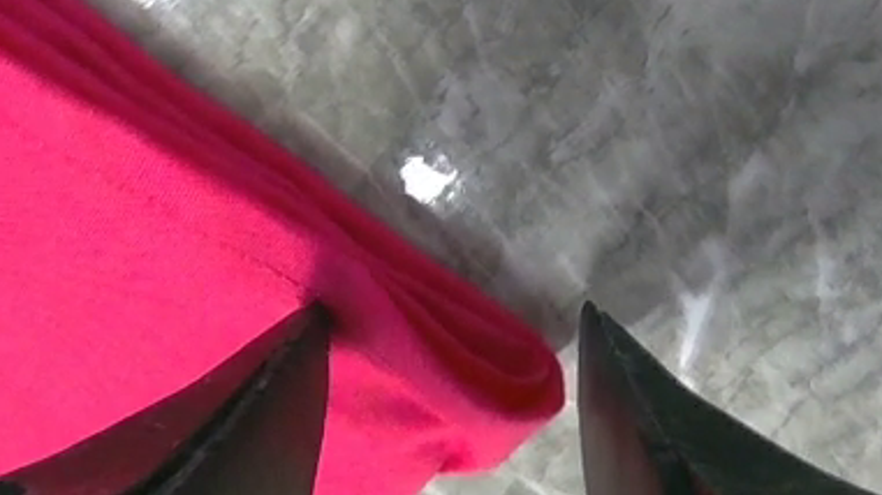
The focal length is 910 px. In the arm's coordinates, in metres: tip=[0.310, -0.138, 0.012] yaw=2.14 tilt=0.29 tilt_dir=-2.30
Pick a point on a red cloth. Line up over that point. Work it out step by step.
Red cloth: at (3, 234)
Spot straight below the gripper: (449, 330)
Error right in the image ≈ -0.073 m
Error up in the image ≈ 0.014 m
Image right, in the arm's axes = (cos(yaw), sin(yaw)) = (cos(2.14), sin(2.14)) = (-0.539, 0.842)
Image up, in the arm's axes = (-sin(yaw), cos(yaw)) = (-0.842, -0.539)
Move = error right * image right + error up * image up = -0.073 * (-0.539, 0.842) + 0.014 * (-0.842, -0.539) = (0.028, -0.069) m
New position = tip + move = (0.310, -0.138) + (0.028, -0.069) = (0.338, -0.207) m
Length of the move = sqrt(0.028^2 + (-0.069)^2) = 0.074 m
Lined up before the move (within 0.02 m)? 0.074 >= 0.02, so no
